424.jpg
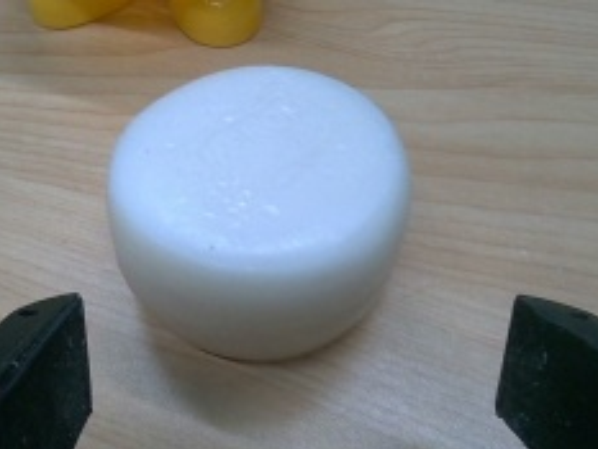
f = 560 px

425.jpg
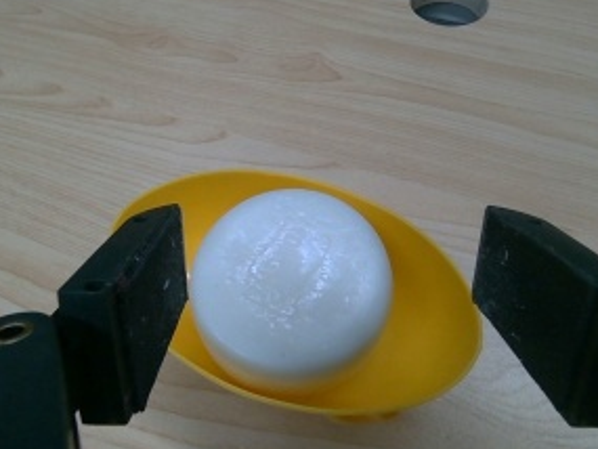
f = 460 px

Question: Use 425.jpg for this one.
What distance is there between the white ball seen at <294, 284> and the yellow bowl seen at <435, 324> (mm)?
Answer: Roughly 48 mm

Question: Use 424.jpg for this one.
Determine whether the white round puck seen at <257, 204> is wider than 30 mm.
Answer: Yep

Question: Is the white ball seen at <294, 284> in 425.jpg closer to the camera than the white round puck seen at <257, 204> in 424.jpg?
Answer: Nope

